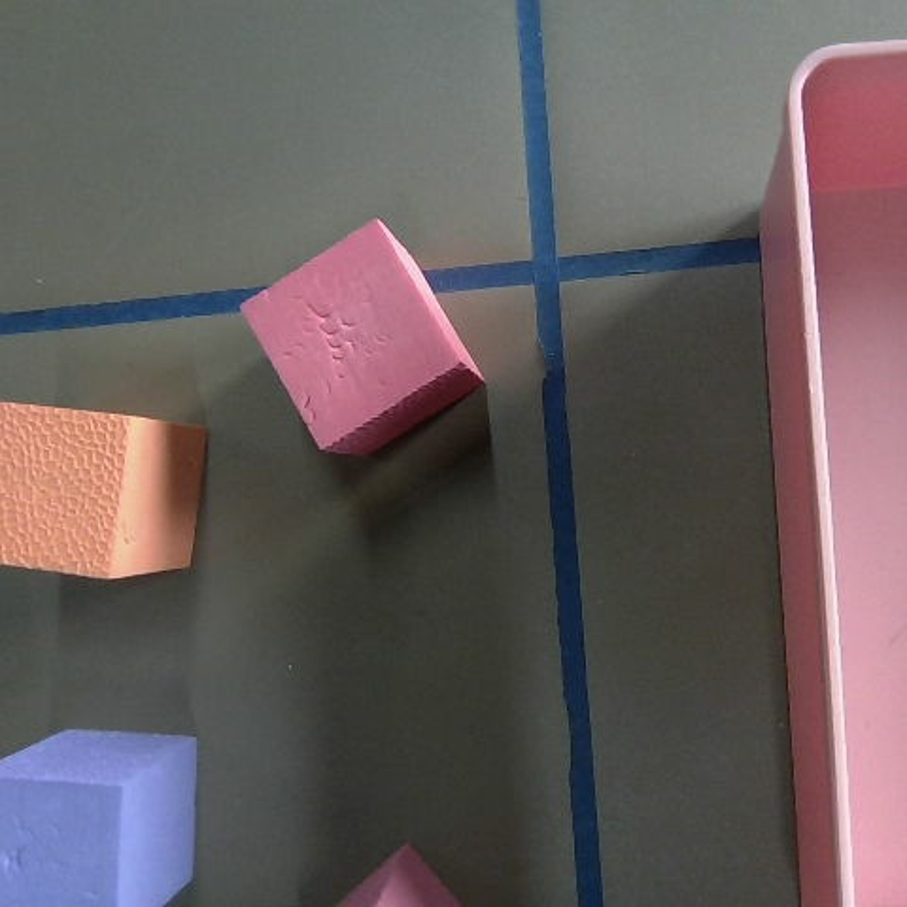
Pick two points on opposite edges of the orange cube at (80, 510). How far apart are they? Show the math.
Actual span: about 5.8 cm
Edges: (72, 572), (94, 413)
Span in the image = sqrt((94 - 72)^2 + (572 - 413)^2) = 161 px
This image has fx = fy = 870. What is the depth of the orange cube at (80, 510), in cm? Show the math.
Depth = focal length * actual span / span in the image = 870 * 5.8 / 161 = 31.3 cm
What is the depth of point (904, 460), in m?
0.345
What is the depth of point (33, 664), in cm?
38.2
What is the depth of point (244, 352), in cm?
37.8
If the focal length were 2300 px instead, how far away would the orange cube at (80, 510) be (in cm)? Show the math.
Depth = focal length * actual span / span in the image = 2300 * 5.8 / 161 = 82.9 cm
